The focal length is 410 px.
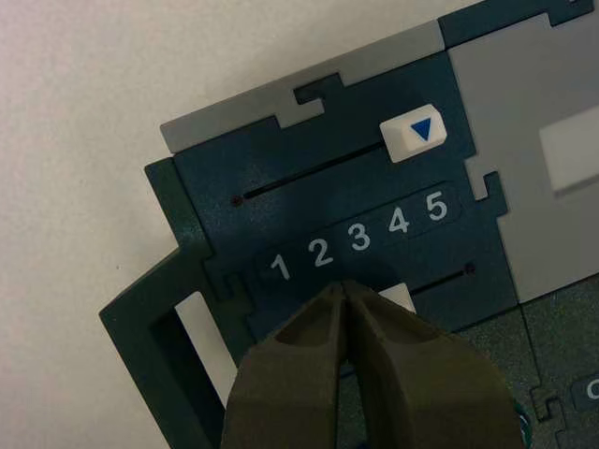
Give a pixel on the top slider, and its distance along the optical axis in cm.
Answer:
(415, 134), 12.2 cm

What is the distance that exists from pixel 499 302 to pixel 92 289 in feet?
0.687

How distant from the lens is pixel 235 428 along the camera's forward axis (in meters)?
0.068

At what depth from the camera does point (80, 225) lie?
0.738 ft

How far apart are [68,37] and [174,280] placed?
149 mm

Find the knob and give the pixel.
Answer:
(399, 297)

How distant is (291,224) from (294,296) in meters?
0.026

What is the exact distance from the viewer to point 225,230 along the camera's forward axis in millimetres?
140

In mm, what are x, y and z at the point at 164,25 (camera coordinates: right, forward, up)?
(-68, 207, 101)

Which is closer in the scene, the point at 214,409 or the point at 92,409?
the point at 214,409

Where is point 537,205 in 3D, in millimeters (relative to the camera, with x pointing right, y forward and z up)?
(87, 144, 7)

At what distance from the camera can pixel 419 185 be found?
0.459 feet

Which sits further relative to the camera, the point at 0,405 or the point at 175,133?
the point at 0,405

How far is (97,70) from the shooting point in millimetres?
210

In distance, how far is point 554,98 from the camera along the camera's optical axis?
0.450 ft

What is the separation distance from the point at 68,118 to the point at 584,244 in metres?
0.245

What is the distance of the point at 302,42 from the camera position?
21.0 cm

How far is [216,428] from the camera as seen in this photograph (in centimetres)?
16.2
